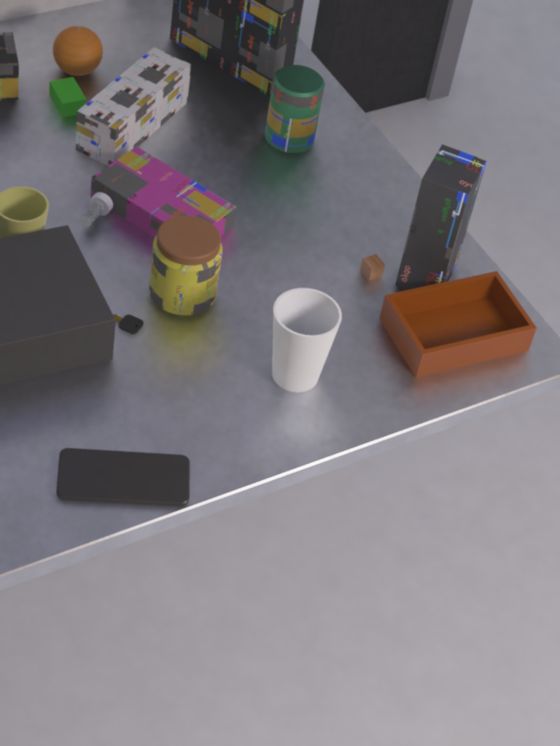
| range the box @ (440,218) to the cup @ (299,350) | 0.28 m |
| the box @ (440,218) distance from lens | 2.06 m |
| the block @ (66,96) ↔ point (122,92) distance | 0.10 m |
